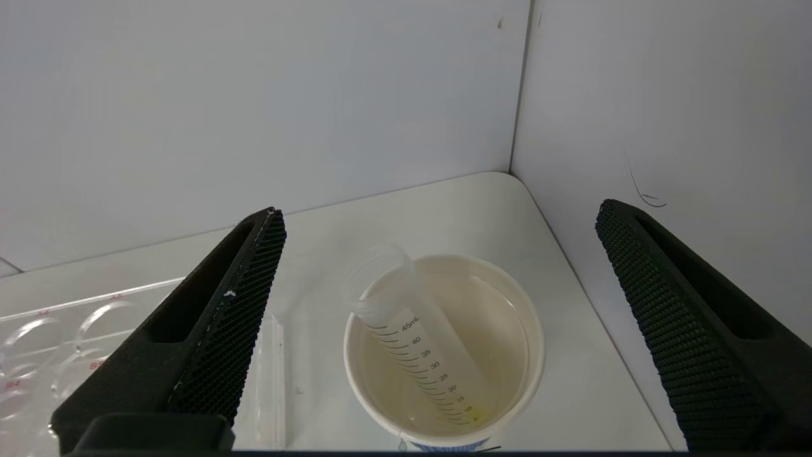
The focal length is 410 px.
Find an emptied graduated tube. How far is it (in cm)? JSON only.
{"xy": [398, 311], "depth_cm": 16.9}
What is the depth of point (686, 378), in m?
0.09
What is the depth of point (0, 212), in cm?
27.5
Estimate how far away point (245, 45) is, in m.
0.23
